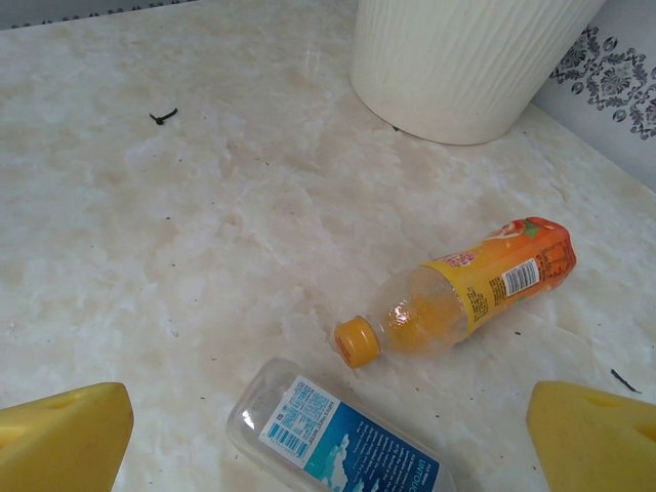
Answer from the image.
Looking at the orange-juice bottle, how wide is it? Answer in mm. Reply in plain English. I'd estimate 55 millimeters.
how far is the orange-juice bottle near (434, 304) from the label near (324, 436) in real life
Answer in mm. Reply in plain English. ~113 millimeters
